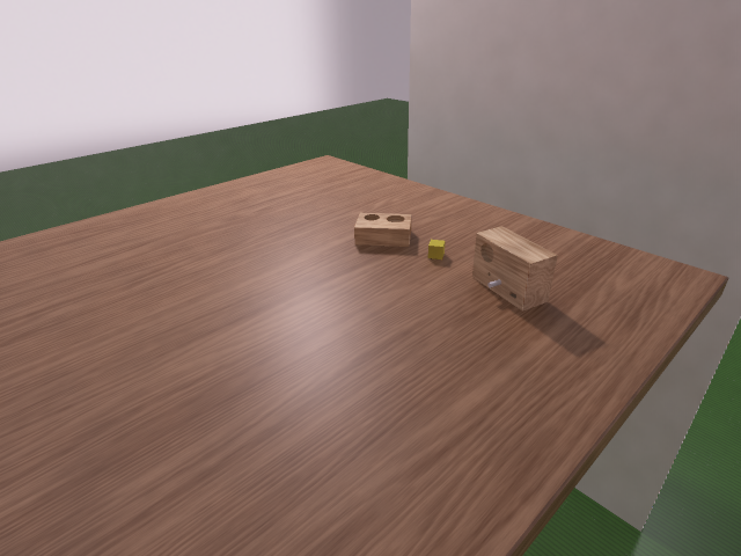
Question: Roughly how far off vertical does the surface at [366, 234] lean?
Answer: 1 degree

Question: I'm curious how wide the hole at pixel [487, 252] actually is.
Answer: 2.3 centimetres

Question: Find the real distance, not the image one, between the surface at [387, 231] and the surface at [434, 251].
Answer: 7.7 centimetres

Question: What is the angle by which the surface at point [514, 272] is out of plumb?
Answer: 0 degrees

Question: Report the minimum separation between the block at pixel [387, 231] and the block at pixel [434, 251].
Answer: 3.3 centimetres

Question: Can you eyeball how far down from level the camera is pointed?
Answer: 30 degrees

